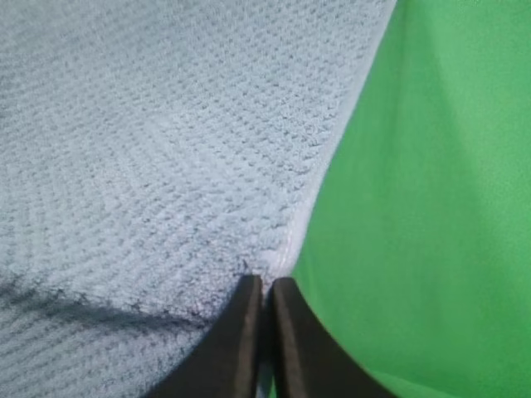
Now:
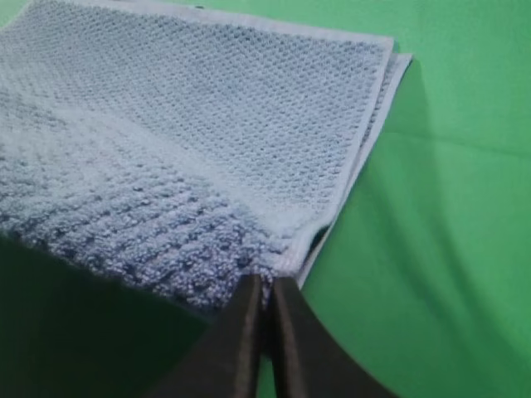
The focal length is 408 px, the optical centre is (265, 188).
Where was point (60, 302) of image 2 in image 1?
out of view
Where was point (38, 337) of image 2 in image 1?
out of view
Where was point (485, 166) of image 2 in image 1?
out of view
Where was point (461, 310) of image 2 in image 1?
out of view
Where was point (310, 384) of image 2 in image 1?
on the gripper
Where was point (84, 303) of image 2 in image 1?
out of view
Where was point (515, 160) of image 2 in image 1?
out of view
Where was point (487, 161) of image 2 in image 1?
out of view
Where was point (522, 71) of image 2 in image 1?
out of view
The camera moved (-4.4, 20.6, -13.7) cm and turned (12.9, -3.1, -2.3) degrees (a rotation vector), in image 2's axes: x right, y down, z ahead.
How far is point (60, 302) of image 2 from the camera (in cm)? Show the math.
Same point in image 1: out of view, so can't triangulate
Depth ≈ 31.7 cm
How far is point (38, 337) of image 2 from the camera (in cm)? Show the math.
Same point in image 1: out of view, so can't triangulate
Depth ≈ 30.8 cm
